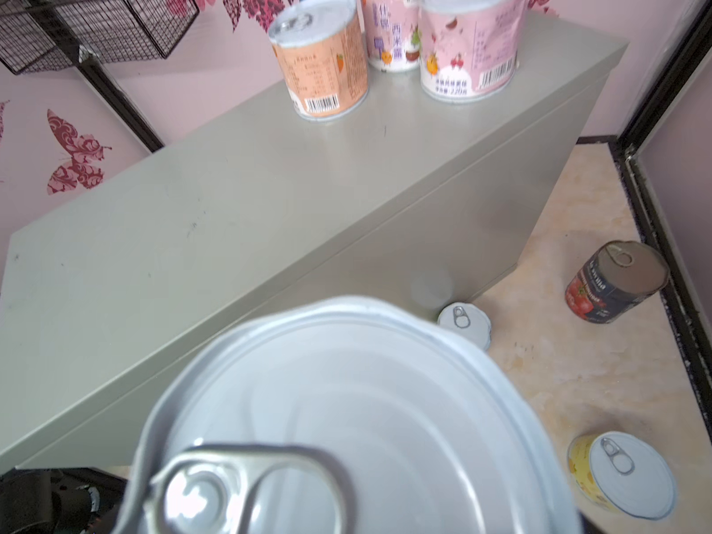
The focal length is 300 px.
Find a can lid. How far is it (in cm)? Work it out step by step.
Pixel: (631, 471)
Edges: (609, 500), (657, 452)
Apparent span = √((657 − 609)² + (500 − 452)²) = 68 px
Real span ≈ 7.4 cm
Distance = focal length × real span ÷ apparent span = 300 × 7.4 ÷ 68 = 32.6 cm
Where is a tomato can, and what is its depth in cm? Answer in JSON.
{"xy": [625, 273], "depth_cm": 38.0}
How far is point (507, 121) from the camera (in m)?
0.221
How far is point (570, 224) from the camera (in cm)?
54.0
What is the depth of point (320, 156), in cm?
25.0
